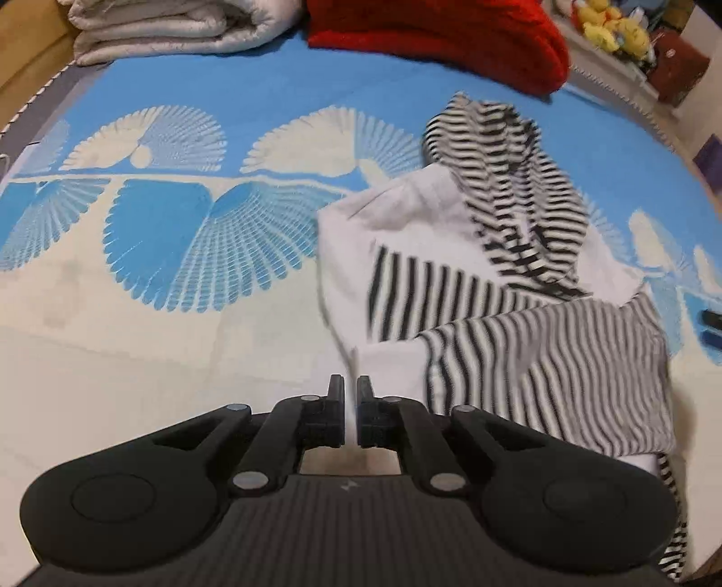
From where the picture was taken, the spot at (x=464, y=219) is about 33.4 cm away.
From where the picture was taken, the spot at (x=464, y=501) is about 5.4 cm away.
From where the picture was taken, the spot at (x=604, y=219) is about 42.7 cm away.
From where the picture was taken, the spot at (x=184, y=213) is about 31.8 cm away.
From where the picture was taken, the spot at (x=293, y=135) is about 38.9 cm away.
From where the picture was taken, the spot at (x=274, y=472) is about 6.2 cm away.
